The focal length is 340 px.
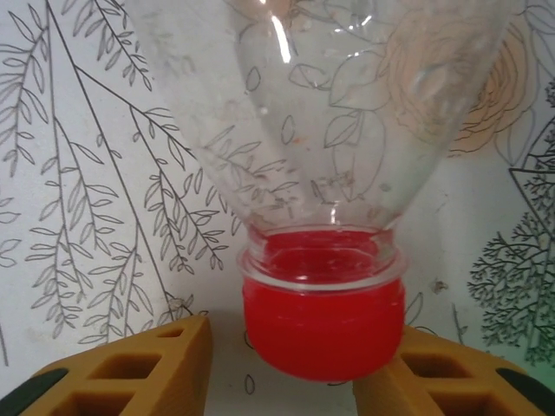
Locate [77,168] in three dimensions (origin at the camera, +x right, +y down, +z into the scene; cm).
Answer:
(-5.2, -1.0, 8.8)

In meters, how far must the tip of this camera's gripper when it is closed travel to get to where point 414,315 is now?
0.04

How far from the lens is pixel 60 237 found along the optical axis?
90mm

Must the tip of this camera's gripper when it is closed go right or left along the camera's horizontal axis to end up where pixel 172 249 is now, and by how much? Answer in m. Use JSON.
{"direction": "left", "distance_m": 0.029}

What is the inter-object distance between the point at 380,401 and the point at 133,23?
0.339ft

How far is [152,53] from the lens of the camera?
0.280 ft

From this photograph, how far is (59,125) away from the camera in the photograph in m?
0.09

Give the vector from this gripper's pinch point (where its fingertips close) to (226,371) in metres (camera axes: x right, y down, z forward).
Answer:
(-0.015, 0.013, 0.003)

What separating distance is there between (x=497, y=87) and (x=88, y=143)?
0.11 metres

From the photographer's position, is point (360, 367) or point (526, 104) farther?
point (526, 104)

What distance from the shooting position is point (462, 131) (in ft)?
0.30

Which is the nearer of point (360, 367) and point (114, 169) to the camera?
point (360, 367)

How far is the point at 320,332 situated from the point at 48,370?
0.168 ft

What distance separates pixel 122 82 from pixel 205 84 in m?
0.02

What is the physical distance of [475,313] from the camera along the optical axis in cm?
9.8

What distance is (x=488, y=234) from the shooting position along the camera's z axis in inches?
3.74

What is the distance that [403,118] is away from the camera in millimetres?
90

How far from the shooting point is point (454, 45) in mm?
88

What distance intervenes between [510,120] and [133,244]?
0.11 metres

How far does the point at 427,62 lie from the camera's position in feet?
0.29

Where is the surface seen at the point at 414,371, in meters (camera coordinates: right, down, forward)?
(0.029, 0.035, 0.072)

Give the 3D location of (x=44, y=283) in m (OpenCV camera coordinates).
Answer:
(-0.063, 0.021, 0.091)

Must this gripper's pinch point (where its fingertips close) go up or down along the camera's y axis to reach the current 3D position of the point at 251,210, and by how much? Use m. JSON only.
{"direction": "up", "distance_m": 0.033}

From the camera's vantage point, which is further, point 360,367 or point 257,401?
point 257,401

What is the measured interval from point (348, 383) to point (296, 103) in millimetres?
80
